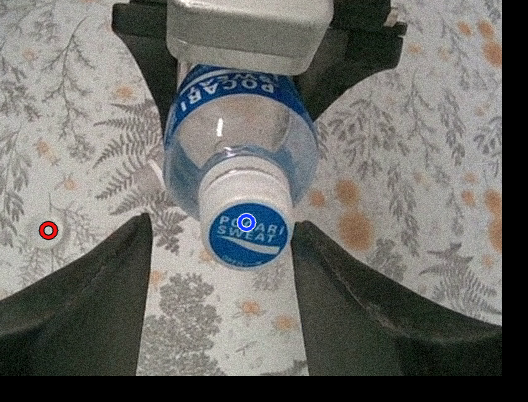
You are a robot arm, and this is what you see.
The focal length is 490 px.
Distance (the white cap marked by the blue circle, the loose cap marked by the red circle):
321 mm
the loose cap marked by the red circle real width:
32 mm
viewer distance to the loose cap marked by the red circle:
420 mm
